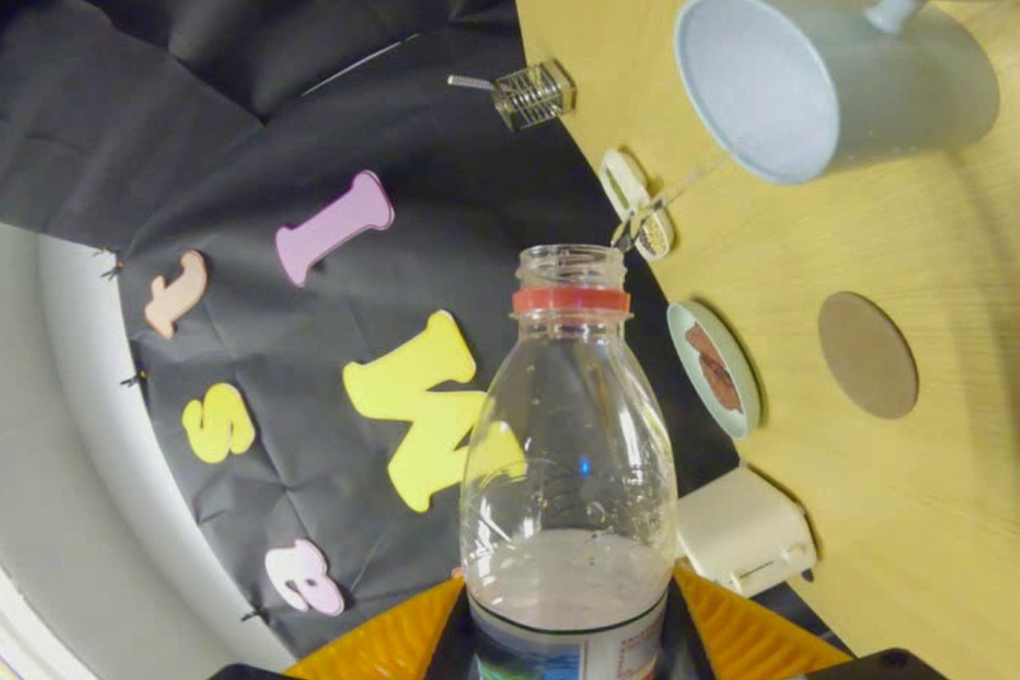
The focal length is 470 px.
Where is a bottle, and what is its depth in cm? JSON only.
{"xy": [570, 481], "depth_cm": 10.6}
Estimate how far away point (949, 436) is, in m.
0.231
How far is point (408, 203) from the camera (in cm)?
82.9
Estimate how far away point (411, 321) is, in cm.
85.6
